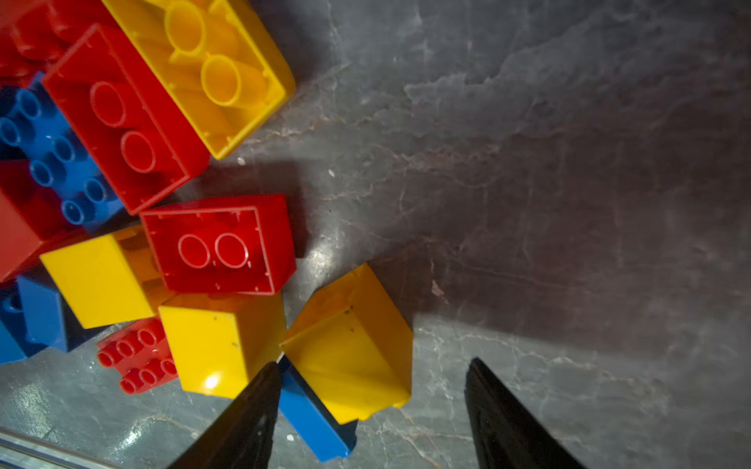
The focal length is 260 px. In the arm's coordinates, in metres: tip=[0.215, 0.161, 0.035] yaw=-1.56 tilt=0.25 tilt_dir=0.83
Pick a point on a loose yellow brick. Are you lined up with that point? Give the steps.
Loose yellow brick: pixel (349, 344)
Spot straight below the gripper: (372, 379)
Error right in the picture ≈ -0.008 m
Error up in the picture ≈ 0.015 m
Picture right, in the arm's axes = (cos(yaw), sin(yaw)) = (cos(-1.56), sin(-1.56)) = (0.011, -1.000)
Picture up, in the arm's axes = (-sin(yaw), cos(yaw)) = (1.000, 0.011)
Move = error right × picture right + error up × picture up = -0.008 × (0.011, -1.000) + 0.015 × (1.000, 0.011) = (0.015, 0.008) m
Goal = tip + move = (0.215, 0.161) + (0.015, 0.008) = (0.230, 0.169) m
Distance to move = √(0.015² + 0.008²) = 0.017 m
Lined up (within 0.02 m)? 0.017 < 0.02, so yes
